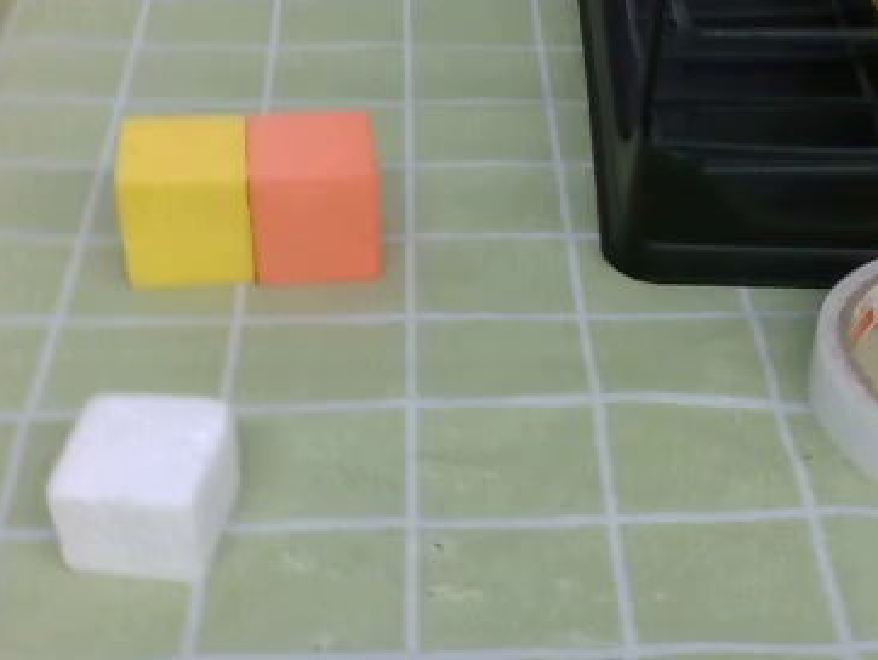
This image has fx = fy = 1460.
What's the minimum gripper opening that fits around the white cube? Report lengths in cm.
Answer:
4.1 centimeters.
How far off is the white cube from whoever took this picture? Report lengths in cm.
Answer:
29.6 centimeters.
